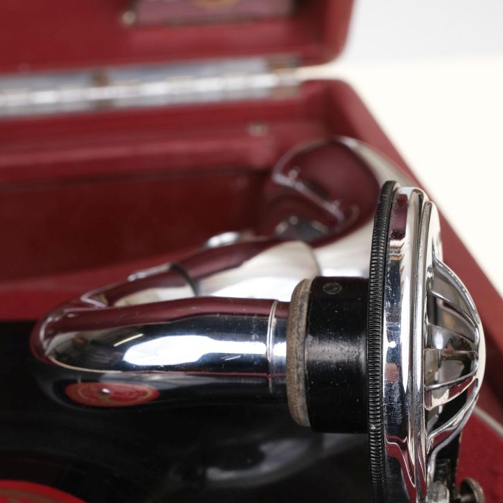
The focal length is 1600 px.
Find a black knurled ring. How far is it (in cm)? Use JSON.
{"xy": [377, 354], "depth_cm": 24.8}
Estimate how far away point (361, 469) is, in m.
0.300
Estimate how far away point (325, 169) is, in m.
0.382
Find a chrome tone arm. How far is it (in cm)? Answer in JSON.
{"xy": [302, 327], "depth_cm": 27.2}
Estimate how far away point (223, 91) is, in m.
0.459
